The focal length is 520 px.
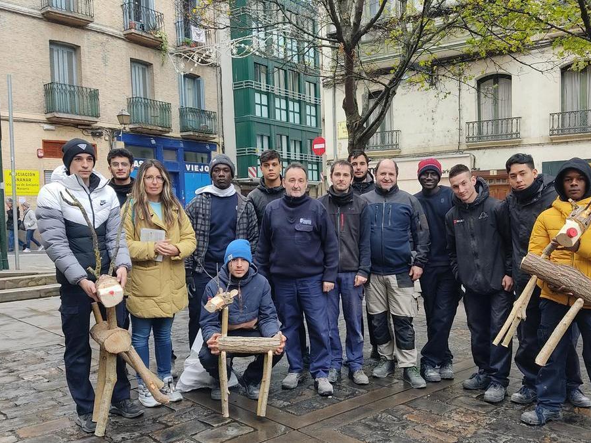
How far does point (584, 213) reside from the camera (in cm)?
342

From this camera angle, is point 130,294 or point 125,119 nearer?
point 130,294

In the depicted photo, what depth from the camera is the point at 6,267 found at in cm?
1152

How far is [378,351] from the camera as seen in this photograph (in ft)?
17.0

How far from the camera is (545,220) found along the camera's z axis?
382cm

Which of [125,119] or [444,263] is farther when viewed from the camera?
[125,119]

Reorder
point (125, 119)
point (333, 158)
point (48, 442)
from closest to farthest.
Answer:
point (48, 442), point (125, 119), point (333, 158)

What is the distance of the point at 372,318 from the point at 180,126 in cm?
2136

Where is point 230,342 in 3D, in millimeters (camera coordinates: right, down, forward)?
(-490, 918, 4000)

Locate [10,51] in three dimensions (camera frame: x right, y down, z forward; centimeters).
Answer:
(-986, -591, 1885)

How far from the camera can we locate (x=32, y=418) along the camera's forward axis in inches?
167

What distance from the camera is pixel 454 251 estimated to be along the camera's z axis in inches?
190

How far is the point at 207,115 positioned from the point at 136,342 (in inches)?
881

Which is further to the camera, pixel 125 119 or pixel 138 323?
pixel 125 119

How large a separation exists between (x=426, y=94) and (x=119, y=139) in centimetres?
1266

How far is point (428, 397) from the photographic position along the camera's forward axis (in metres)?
4.43

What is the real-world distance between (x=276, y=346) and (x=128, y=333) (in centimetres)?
108

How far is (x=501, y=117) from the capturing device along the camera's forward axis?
17573mm

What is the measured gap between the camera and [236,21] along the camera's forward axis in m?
11.5

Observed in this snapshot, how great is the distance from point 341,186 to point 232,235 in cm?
115

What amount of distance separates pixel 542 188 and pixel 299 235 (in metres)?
2.11

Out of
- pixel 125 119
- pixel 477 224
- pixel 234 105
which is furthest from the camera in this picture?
pixel 234 105

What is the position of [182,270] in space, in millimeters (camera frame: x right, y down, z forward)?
(-979, 428, 4623)
